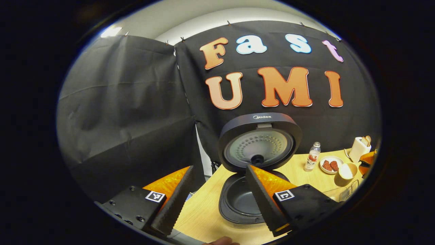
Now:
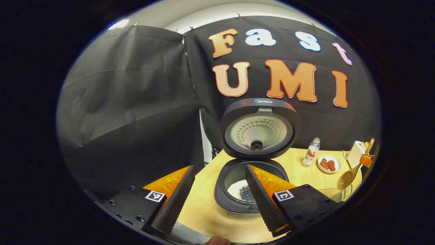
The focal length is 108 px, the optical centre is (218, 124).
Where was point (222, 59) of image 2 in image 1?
[214, 71]
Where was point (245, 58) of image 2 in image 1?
[237, 68]
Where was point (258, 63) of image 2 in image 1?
[251, 72]
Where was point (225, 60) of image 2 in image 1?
[217, 72]
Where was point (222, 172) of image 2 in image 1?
[225, 187]
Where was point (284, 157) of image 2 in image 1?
[286, 166]
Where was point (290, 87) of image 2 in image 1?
[285, 95]
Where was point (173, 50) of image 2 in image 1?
[165, 63]
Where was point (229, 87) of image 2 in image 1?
[224, 100]
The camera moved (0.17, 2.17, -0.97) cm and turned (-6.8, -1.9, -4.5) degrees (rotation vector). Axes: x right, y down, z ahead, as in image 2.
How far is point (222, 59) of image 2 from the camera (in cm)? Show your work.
Same point in image 1: (214, 71)
Lens distortion: too large to triangulate
Estimated depth ≈ 77.5 cm
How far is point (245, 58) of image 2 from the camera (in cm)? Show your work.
Same point in image 1: (237, 68)
Lens distortion: too large to triangulate
Estimated depth ≈ 66.5 cm
